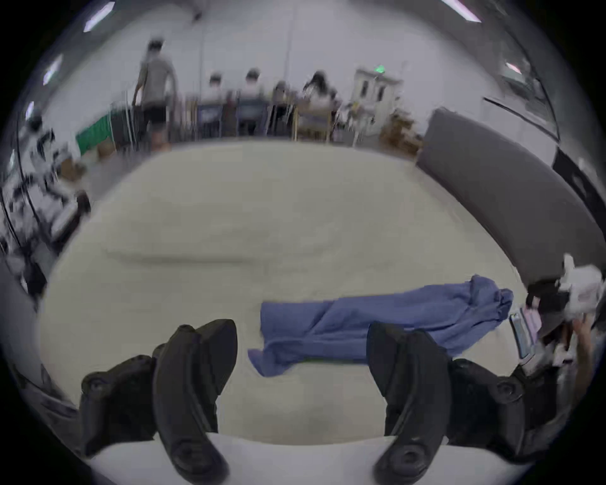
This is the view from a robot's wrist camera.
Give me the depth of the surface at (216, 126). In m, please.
2.609 meters.
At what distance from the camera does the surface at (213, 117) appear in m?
About 2.465 meters.
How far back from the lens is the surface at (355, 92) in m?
It's roughly 4.347 meters from the lens.
